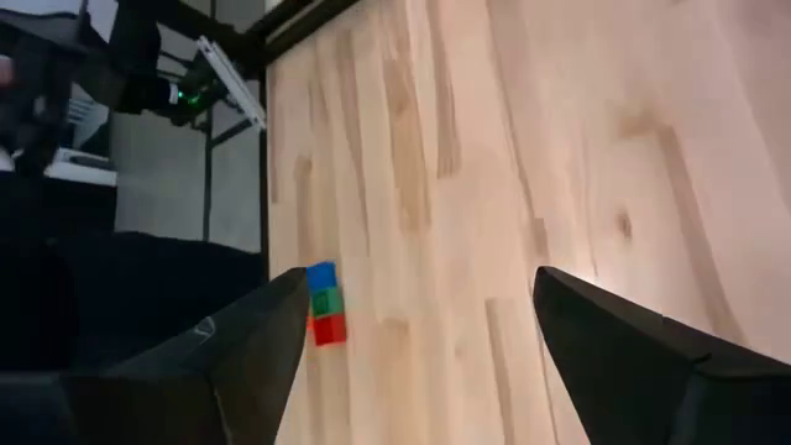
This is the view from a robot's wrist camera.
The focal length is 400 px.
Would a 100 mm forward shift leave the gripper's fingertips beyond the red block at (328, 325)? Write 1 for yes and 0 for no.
0
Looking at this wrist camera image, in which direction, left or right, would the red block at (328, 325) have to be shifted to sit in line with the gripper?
right
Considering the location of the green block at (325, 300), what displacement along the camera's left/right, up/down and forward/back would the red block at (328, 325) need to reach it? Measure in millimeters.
4 left, 27 up, 8 forward
